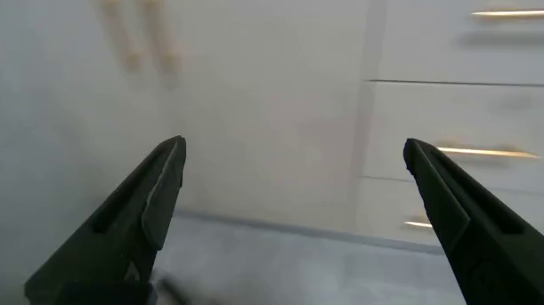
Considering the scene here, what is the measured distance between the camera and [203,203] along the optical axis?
886 mm

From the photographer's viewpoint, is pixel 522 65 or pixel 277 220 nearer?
pixel 522 65

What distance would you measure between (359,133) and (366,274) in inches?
15.43

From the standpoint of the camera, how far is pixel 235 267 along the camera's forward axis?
0.789 m

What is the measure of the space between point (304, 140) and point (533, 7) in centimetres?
40.2

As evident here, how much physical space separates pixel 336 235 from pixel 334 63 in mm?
515

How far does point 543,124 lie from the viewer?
490 mm

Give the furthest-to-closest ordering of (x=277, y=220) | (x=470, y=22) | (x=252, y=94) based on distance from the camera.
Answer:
(x=277, y=220), (x=252, y=94), (x=470, y=22)

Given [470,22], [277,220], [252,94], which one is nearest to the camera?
[470,22]

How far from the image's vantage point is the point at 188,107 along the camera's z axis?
2.034ft

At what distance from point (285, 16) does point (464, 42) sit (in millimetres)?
269

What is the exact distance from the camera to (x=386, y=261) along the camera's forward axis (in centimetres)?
76.1

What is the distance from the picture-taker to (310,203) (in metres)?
0.767

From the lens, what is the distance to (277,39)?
1.581 ft

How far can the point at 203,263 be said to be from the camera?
0.808m

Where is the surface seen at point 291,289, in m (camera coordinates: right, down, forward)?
(0.050, 0.344, 0.731)

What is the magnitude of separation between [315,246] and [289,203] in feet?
0.468

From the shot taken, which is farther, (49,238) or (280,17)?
(49,238)

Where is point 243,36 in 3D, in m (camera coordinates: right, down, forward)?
(-0.047, -0.195, 0.490)

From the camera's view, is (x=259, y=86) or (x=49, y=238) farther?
(x=49, y=238)

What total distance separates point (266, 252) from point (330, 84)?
50.4 centimetres

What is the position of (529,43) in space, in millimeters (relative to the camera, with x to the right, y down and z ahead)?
(370, -158, 414)

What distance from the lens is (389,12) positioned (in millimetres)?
414
